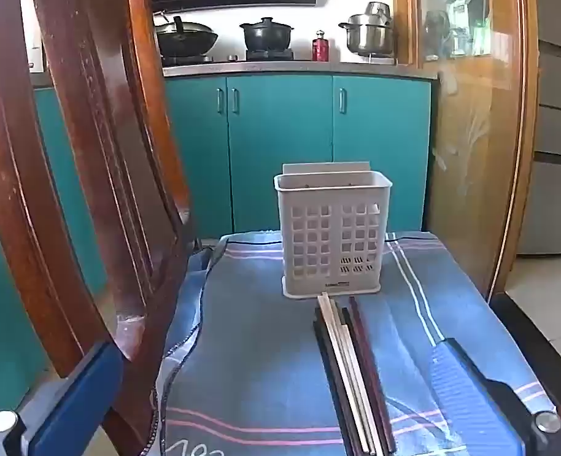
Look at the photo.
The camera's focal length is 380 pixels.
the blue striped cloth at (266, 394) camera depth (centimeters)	33.0
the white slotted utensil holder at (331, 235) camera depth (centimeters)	46.6
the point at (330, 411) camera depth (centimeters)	30.8
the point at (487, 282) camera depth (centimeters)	105.4
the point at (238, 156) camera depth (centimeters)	150.6
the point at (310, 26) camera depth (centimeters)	175.4
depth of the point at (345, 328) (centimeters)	42.2
